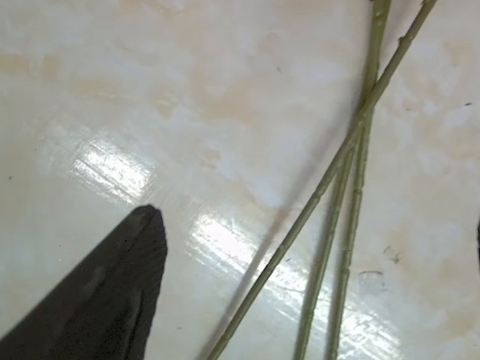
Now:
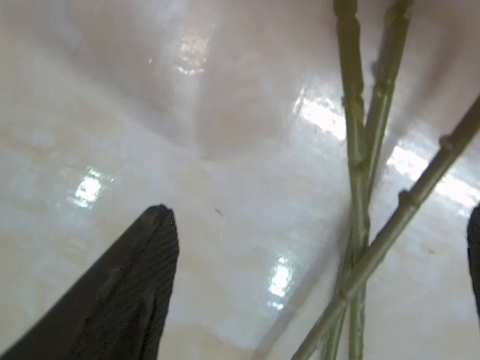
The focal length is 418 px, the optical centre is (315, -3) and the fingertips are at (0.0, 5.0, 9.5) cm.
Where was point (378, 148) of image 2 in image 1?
[384, 24]
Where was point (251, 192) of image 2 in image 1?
[304, 55]
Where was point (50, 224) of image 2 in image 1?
[156, 77]
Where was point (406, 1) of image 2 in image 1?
out of view
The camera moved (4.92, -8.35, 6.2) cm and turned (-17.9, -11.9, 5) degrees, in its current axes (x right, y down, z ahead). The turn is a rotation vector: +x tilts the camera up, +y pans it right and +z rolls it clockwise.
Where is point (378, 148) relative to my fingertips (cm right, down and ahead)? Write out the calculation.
Match in image 1: (384, 24)
Lens distortion: small
Corrected for the turn = (384, 24) rotated by (17.9, 11.9, -5) degrees = (479, -122)
Parallax in y = -122 - 148 = -270 px
Pixels from centre = -122 - (-3) = -119 px
Depth = (focal length * move down - pixels from centre * move ahead) / parallax = (418 * (-8.35) - (-119) * 6.2) / (-270) = (-3490.3 - (-737.8)) / (-270) = -2752.5 / (-270) = 10.2 cm
Right of the camera ~ 1.5 cm
Down from the camera ~ 3.5 cm
Offset = (right, down, depth) - fingertips = (1.5, 3.5, 10.2) - (0.0, 5.0, 9.5) = (1.5, -1.5, 0.7) cm
Between the fingers? maybe
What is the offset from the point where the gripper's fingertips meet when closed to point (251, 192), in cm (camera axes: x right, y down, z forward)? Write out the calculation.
Match in image 1: (304, 55)
Lens distortion: small
Corrected for the turn = (304, 55) rotated by (17.9, 11.9, -5) degrees = (392, -80)
Parallax in y = -80 - 192 = -272 px
Pixels from centre = -80 - (-3) = -77 px
Depth = (focal length * move down - pixels from centre * move ahead) / parallax = (418 * (-8.35) - (-77) * 6.2) / (-272) = (-3490.3 - (-477.4)) / (-272) = -3012.9 / (-272) = 11.1 cm
Right of the camera ~ -1.7 cm
Down from the camera ~ 4.9 cm
Offset = (right, down, depth) - fingertips = (-1.7, 4.9, 11.1) - (0.0, 5.0, 9.5) = (-1.7, -0.1, 1.6) cm
Between the fingers? maybe
